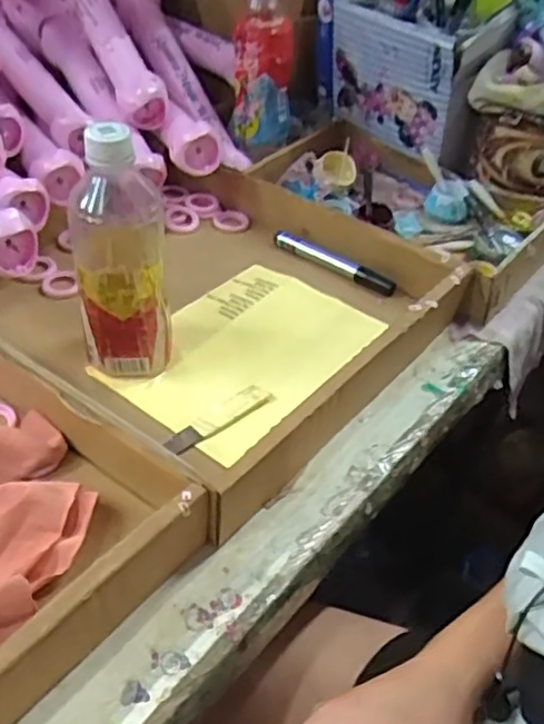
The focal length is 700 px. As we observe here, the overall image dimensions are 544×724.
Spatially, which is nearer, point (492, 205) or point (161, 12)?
point (492, 205)

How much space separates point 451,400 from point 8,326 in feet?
1.225

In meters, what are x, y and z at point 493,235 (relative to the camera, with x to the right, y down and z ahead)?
(0.226, -0.128, 0.735)

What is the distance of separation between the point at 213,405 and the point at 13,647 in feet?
0.803

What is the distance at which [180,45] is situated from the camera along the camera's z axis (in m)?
0.840

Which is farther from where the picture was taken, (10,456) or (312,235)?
(312,235)

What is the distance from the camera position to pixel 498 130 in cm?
75.9

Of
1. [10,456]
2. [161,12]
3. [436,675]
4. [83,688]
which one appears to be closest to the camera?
[436,675]

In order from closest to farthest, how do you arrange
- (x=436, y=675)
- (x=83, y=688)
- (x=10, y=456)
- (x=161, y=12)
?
(x=436, y=675) < (x=83, y=688) < (x=10, y=456) < (x=161, y=12)

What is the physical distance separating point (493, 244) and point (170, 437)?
1.339 ft

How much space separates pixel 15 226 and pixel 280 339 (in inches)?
8.77

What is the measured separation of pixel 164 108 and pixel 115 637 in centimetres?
52.1

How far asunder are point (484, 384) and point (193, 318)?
0.266 meters

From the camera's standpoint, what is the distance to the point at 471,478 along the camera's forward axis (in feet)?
3.335

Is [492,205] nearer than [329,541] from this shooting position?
No

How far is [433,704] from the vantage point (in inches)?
12.71

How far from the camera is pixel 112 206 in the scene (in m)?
0.531

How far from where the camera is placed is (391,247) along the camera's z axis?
692mm

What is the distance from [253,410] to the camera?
53.6 cm

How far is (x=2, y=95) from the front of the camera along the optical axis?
0.748 meters

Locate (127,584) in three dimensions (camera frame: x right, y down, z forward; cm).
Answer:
(-8.1, 12.5, 38.4)

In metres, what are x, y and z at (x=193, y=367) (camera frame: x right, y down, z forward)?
(-0.065, 0.006, 0.575)

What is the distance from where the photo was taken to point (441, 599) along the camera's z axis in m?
1.033
